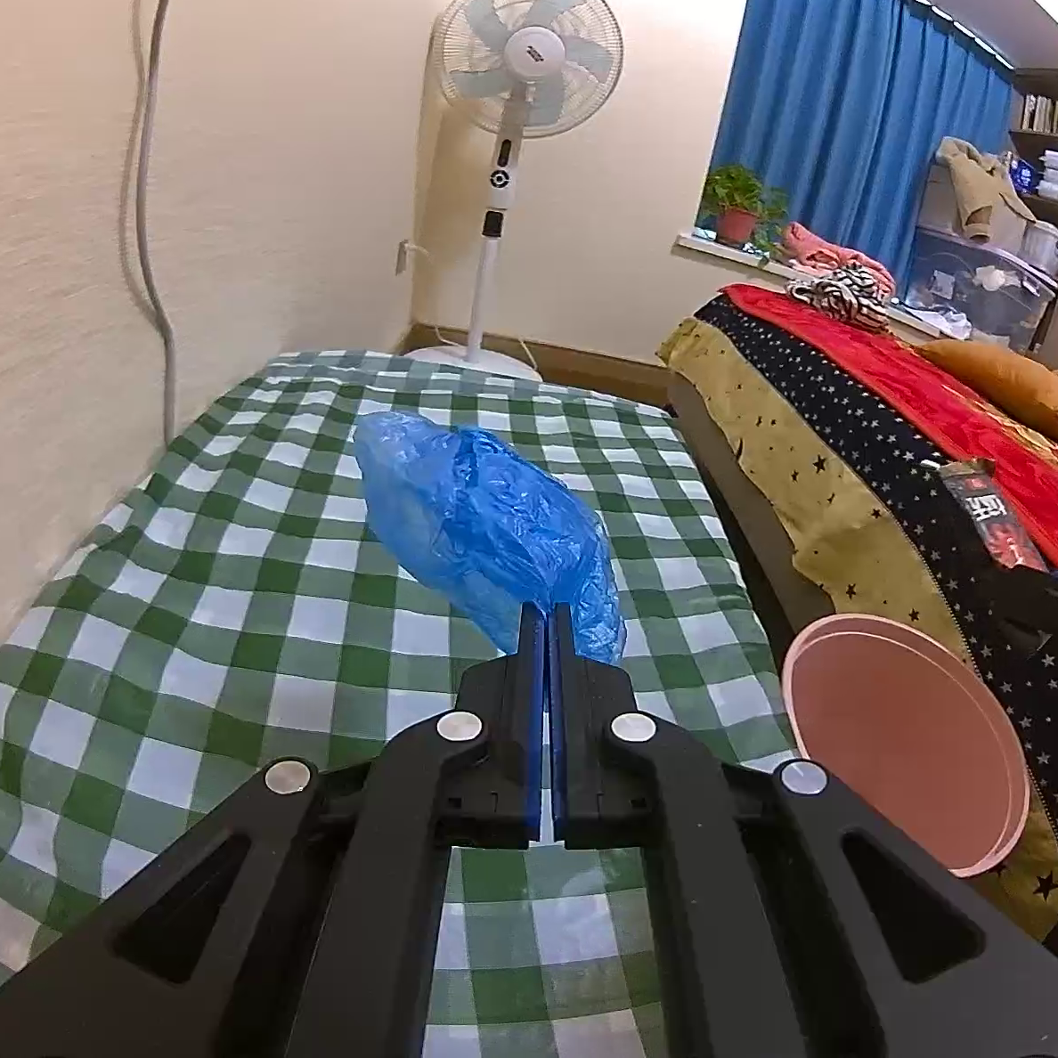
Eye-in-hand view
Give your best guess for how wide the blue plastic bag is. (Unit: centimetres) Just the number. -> 4.1
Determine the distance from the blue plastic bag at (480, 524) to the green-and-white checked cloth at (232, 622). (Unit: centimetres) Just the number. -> 22.9
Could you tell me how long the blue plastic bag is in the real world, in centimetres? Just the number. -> 9.1
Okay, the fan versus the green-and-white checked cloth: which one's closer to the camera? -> green-and-white checked cloth
